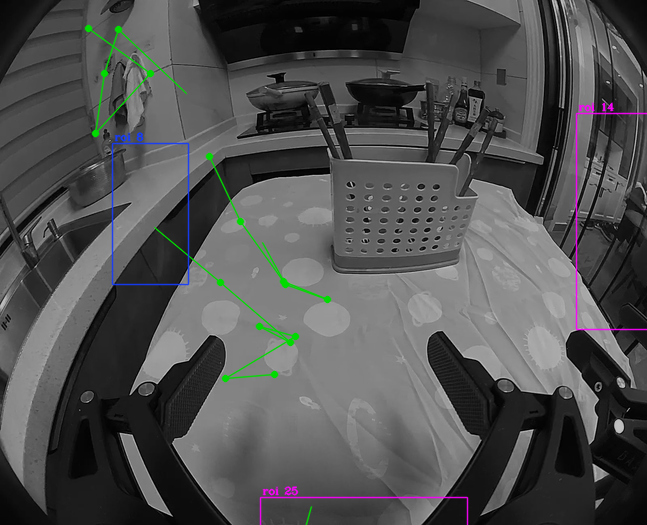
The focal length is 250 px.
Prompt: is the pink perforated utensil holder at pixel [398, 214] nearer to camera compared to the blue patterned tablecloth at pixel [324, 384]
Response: no

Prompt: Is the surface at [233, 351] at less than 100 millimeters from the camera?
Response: no

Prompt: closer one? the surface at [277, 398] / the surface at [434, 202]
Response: the surface at [277, 398]

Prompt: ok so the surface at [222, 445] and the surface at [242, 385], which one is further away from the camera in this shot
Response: the surface at [242, 385]

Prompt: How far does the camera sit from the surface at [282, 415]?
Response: 183 millimeters

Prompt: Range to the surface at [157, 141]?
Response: 680 millimeters

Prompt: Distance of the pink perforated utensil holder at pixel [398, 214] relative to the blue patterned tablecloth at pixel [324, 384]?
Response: 190 millimeters

